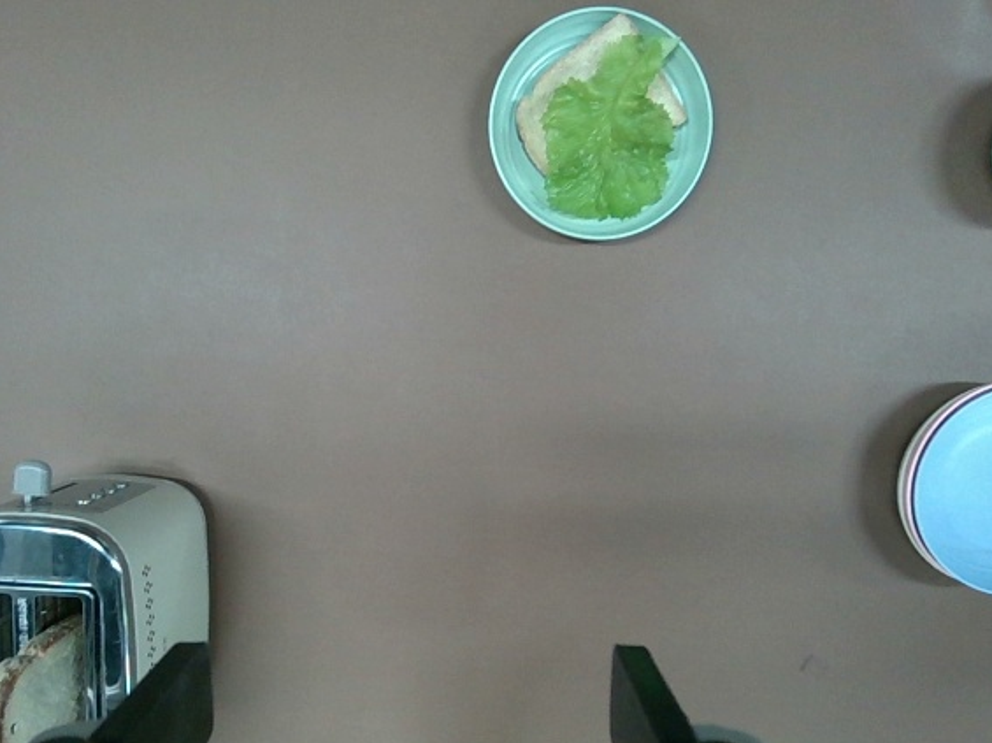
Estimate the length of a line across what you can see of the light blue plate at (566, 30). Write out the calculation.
Real span ≈ 19.8 cm
Edge pixels: (488, 123), (711, 123)
Apparent span = 711 − 488 = 223 px
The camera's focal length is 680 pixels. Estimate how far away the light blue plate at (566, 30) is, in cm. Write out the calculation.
Distance from the camera = focal length × real span / apparent span = 680 × 19.8 / 223 = 60.4 cm
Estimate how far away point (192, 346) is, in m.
0.643
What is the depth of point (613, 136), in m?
0.589
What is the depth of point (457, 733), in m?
0.692
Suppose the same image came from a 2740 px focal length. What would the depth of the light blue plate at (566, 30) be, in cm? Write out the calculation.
Distance from the camera = focal length × real span / apparent span = 2740 × 19.8 / 223 = 243.3 cm
